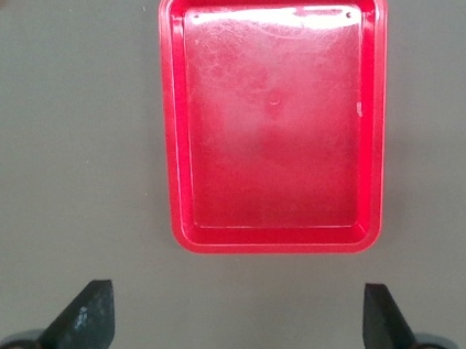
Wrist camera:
Along the tool's pointing axis, how far past the tip is the tray @ x=274, y=64?
(A) 138 centimetres (B) 72 centimetres (C) 264 centimetres (D) 38 centimetres
Answer: D
how to center the jaws on the tray @ x=274, y=64? left or right, up or down, how much
(A) 2 centimetres right, 11 centimetres up (B) 2 centimetres right, 11 centimetres down
Answer: A
